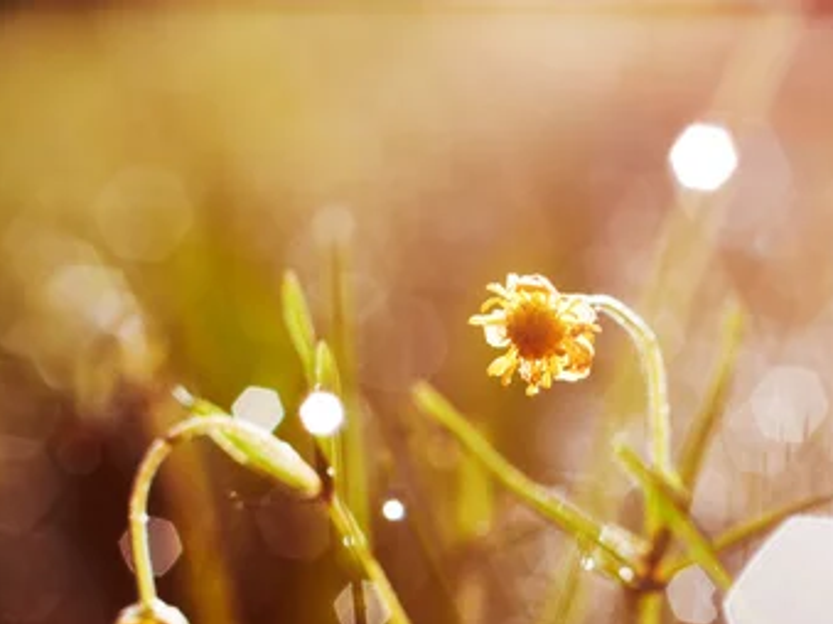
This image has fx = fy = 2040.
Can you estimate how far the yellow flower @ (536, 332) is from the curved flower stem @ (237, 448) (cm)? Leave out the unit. 2.5
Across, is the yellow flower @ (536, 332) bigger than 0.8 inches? no
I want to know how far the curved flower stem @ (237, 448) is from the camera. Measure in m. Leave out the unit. 0.158
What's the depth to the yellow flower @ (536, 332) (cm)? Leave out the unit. 16.3
